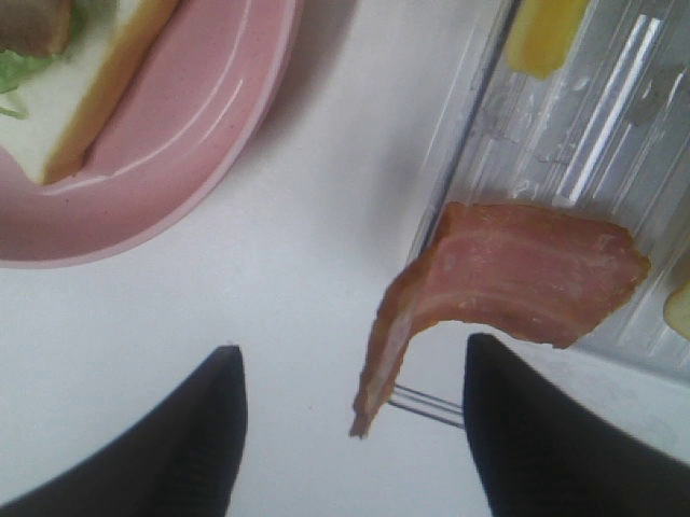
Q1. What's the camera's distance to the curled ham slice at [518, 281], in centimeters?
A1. approx. 18 centimeters

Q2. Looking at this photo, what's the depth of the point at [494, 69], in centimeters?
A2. approx. 16 centimeters

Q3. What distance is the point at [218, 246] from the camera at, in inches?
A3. approx. 8 inches

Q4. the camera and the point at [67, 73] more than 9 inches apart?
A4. no

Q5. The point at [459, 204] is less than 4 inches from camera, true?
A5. no

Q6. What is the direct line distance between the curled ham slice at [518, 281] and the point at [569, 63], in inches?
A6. approx. 3 inches

